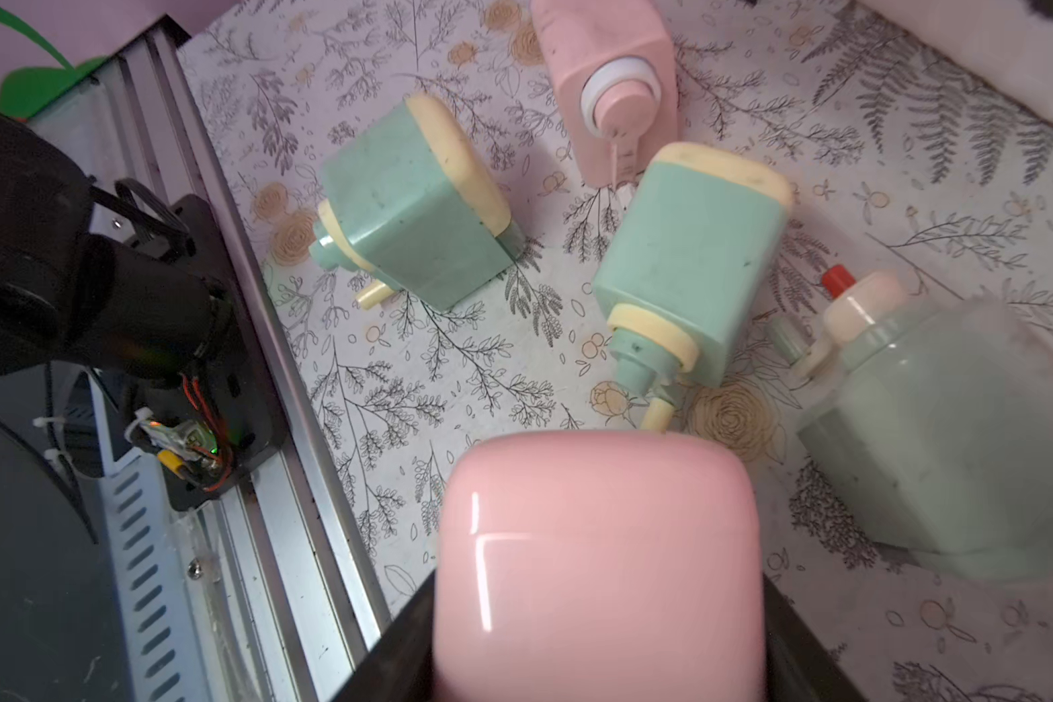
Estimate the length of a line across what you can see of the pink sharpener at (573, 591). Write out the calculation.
Real size ≈ 5.2 cm
Edges: (435, 591), (763, 591)
Size in pixels = 763 - 435 = 328 px
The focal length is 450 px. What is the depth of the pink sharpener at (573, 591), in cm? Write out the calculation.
Depth = focal length · real size / size in pixels = 450 · 5.2 / 328 = 7.1 cm
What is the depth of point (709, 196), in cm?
15.6
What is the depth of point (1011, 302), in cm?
19.9
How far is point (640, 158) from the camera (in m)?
0.238
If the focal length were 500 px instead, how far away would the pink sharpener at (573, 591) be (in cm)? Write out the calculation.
Depth = focal length · real size / size in pixels = 500 · 5.2 / 328 = 7.9 cm
